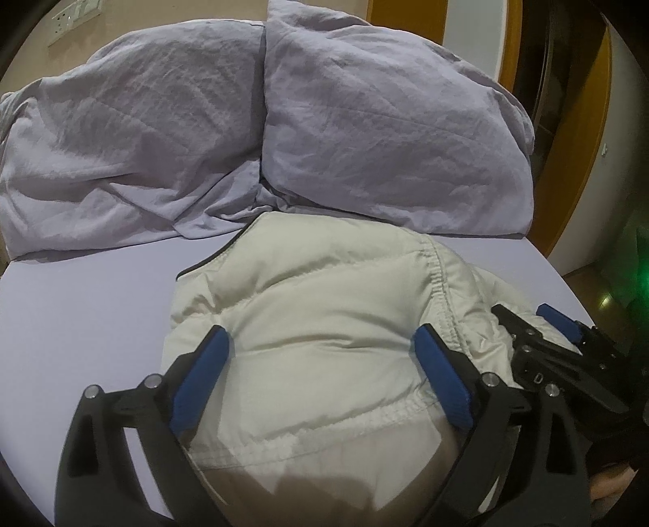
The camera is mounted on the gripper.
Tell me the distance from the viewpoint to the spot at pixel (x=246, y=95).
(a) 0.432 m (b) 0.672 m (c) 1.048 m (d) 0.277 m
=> d
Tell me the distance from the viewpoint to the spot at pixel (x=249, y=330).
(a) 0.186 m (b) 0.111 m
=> b
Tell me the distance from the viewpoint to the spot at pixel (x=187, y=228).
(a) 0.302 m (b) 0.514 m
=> a
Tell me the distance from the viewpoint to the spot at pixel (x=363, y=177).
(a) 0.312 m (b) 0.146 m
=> a
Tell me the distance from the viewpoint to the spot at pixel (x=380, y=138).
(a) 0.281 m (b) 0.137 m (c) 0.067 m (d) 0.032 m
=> a
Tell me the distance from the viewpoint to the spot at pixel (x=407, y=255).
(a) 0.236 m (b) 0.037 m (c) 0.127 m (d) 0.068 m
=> c
